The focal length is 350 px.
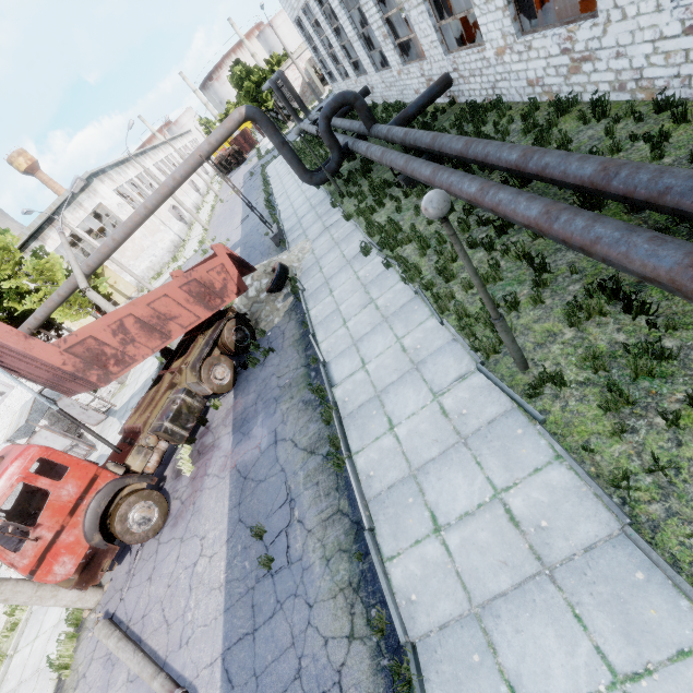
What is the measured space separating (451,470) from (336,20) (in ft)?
95.4

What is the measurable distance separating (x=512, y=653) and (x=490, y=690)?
17.3 inches

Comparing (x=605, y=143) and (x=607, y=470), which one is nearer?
(x=607, y=470)

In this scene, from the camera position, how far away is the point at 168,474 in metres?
10.8

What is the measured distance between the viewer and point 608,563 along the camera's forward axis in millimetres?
3813

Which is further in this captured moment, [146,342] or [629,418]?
[146,342]

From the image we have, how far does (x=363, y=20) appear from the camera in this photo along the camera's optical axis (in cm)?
1975

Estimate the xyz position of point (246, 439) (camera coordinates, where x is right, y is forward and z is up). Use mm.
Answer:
(-2713, 9412, -2504)

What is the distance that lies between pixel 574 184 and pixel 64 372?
37.8 feet

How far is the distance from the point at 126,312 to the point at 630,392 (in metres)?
10.8

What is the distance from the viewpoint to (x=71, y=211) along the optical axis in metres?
33.5

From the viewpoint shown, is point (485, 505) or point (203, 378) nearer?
point (485, 505)

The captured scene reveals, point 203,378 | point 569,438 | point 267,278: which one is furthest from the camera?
point 267,278

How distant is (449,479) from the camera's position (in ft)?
17.8

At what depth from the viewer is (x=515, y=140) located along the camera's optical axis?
10.3 meters

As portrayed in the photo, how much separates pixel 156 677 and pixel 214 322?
9044 millimetres

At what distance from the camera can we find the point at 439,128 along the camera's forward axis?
13661 mm

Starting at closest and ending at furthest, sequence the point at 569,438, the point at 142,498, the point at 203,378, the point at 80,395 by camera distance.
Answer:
the point at 569,438, the point at 142,498, the point at 203,378, the point at 80,395

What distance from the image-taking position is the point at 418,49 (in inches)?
823

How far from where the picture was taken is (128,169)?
40593 mm

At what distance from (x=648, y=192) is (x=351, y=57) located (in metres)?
26.4

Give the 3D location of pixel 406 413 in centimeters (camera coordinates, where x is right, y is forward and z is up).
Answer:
(115, 670, -128)

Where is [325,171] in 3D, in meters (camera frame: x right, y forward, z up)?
(-0.95, 15.80, 7.89)
